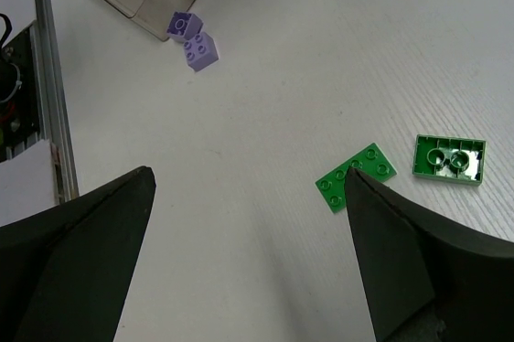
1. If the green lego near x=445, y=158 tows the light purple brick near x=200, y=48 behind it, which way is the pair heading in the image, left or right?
right
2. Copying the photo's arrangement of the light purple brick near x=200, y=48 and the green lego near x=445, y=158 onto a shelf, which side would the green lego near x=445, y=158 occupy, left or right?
right
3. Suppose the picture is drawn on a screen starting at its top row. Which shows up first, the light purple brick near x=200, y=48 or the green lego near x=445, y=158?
the light purple brick
